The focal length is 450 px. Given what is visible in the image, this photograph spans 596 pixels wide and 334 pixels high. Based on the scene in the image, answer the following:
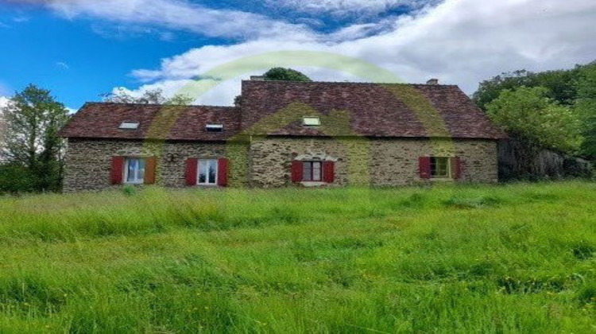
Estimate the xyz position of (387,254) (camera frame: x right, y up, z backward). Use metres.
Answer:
(1.09, -1.06, -5.49)

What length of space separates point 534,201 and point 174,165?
14792 mm

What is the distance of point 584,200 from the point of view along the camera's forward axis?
36.3ft

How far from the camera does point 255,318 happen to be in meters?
3.07

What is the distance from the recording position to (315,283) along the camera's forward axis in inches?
166

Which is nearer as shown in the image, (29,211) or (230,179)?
(29,211)

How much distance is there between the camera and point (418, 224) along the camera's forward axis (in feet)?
25.5

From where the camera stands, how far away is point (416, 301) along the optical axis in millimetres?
3510

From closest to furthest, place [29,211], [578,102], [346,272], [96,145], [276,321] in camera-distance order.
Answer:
[276,321] < [346,272] < [29,211] < [96,145] < [578,102]

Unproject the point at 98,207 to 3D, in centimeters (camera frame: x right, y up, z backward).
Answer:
(-425, -86, -966)

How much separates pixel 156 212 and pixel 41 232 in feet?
6.34

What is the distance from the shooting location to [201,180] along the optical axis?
825 inches

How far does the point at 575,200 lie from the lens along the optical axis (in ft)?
36.4

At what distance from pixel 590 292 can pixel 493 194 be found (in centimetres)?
959

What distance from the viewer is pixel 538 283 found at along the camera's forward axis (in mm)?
4215

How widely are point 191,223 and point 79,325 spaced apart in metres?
5.61

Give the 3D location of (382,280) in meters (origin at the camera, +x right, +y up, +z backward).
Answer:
(0.81, -1.08, -4.32)

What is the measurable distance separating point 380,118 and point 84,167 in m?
13.7

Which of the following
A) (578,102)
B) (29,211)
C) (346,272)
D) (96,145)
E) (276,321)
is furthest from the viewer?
(578,102)

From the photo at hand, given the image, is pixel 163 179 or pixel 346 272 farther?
pixel 163 179

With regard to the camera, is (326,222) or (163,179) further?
(163,179)

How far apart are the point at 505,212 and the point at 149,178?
51.4ft

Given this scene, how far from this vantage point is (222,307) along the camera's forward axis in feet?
11.0
